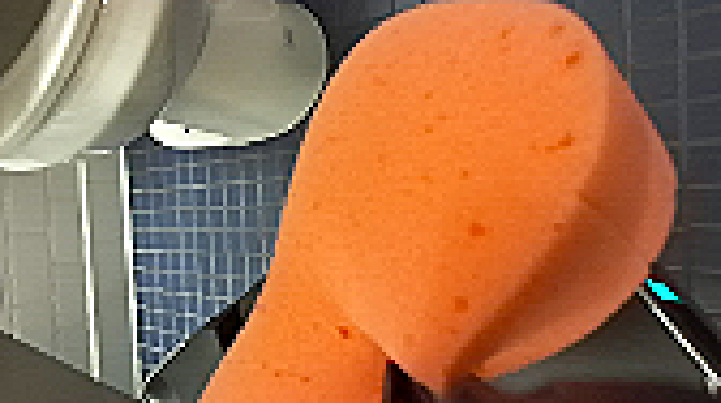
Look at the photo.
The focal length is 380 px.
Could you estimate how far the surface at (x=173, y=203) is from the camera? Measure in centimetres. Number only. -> 89.7
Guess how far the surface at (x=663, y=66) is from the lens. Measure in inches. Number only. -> 18.1
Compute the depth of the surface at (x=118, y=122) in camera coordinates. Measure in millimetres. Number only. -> 408
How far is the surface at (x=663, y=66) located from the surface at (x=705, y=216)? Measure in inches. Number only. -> 7.5
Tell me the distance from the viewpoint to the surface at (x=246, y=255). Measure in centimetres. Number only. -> 80.1
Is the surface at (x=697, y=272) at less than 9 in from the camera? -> No
